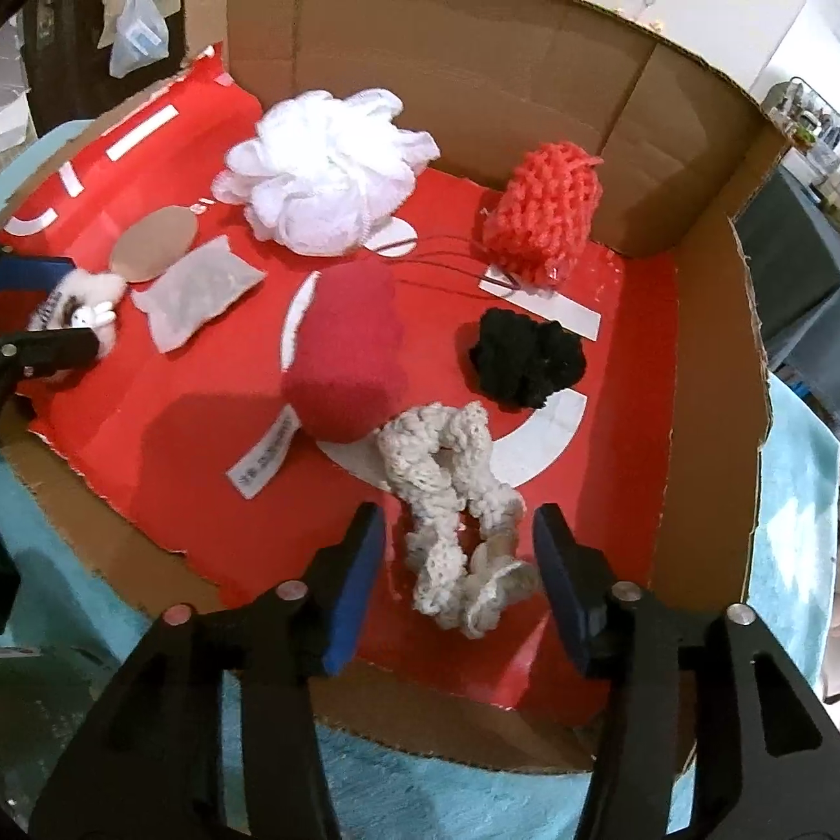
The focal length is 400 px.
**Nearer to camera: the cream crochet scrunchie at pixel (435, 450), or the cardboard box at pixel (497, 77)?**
The cream crochet scrunchie, I think.

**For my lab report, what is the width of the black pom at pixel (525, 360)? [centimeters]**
About 4.3 centimeters.

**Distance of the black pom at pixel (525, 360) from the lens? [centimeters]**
It's 14.4 centimeters away.

